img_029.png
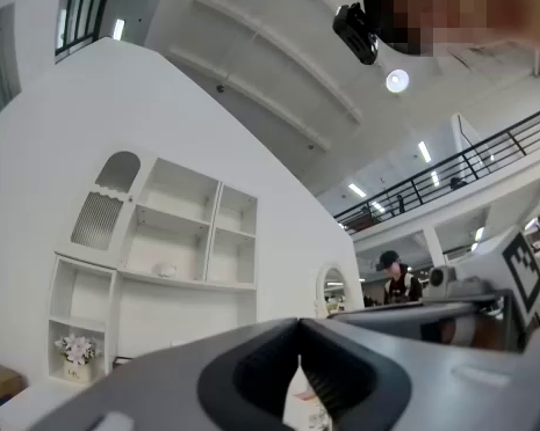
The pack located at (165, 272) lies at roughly 0.7 meters from the camera.
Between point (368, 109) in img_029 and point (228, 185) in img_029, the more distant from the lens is point (368, 109) in img_029.
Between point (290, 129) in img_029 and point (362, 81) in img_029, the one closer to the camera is point (362, 81) in img_029.
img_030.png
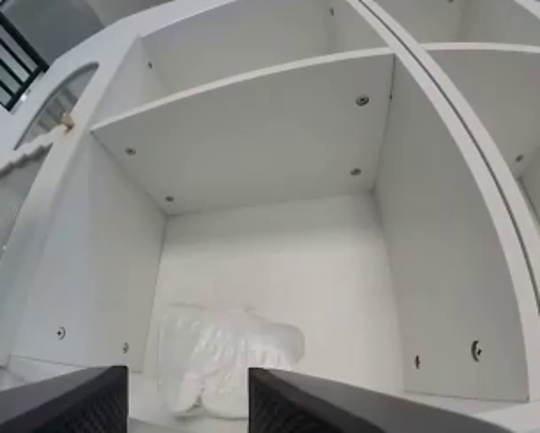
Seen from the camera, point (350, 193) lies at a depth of 0.5 meters.
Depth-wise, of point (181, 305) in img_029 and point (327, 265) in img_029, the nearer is point (181, 305) in img_029.
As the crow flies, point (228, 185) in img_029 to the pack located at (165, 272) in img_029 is 0.6 meters.
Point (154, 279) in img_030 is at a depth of 0.4 meters.
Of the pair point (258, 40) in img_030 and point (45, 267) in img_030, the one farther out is point (258, 40) in img_030.
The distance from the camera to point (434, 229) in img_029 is 2.5 meters.
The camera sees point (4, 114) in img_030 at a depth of 1.3 meters.
